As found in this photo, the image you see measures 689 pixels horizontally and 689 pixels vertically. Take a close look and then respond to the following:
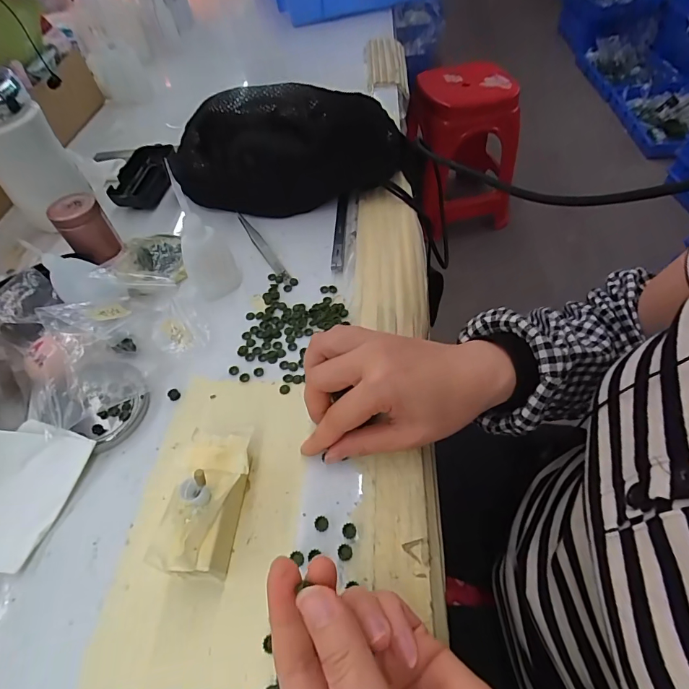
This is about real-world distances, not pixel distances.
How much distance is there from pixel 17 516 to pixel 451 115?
1427 millimetres

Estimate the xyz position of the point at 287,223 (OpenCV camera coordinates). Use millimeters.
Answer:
(-64, -135, 450)

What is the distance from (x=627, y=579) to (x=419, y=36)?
9.247ft

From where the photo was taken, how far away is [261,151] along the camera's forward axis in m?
0.415

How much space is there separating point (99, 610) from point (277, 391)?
17.4cm

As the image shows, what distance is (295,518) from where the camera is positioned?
10.50 inches

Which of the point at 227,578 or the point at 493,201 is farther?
the point at 493,201

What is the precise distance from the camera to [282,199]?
1.540ft

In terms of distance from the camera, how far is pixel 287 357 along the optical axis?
1.117 feet

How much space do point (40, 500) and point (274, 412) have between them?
0.548ft

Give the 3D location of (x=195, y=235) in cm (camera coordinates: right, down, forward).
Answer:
(-12.6, -9.2, 34.1)

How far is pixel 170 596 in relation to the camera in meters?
0.243

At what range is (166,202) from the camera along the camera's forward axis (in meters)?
0.477

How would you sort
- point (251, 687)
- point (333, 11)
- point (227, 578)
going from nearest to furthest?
point (251, 687)
point (227, 578)
point (333, 11)

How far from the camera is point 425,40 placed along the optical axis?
2304 mm

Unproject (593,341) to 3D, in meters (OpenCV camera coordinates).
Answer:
(0.190, -0.002, 0.309)

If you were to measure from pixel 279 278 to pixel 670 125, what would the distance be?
224.4 centimetres

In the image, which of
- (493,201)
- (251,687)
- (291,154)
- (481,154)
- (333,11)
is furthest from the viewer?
(481,154)

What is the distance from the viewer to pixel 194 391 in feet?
1.072

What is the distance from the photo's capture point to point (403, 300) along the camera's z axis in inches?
14.49

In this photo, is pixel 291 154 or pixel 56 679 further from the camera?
pixel 291 154

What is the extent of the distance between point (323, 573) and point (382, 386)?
0.104 metres

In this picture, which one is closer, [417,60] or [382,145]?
[382,145]
